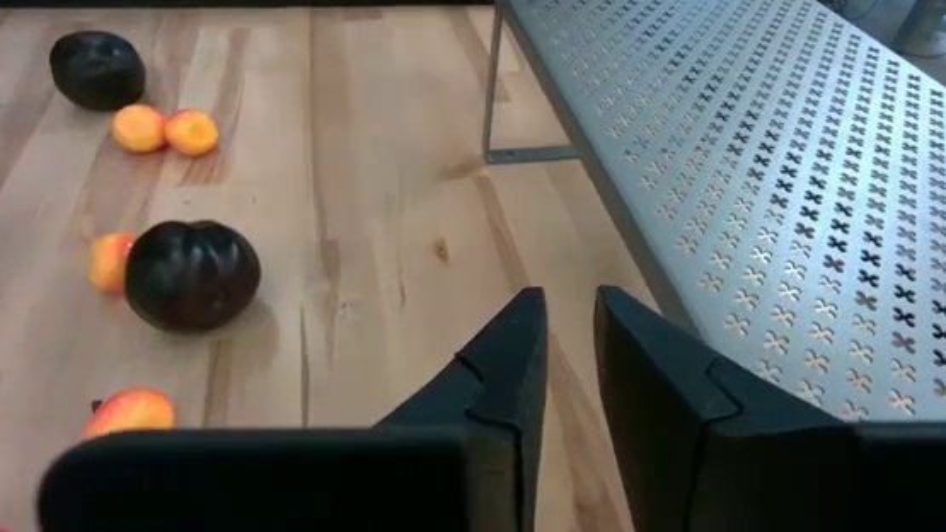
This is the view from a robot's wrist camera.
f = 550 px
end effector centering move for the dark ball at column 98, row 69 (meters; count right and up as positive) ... -0.322, 0.022
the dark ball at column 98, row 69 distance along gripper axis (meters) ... 0.313
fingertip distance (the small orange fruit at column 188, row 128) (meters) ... 0.377
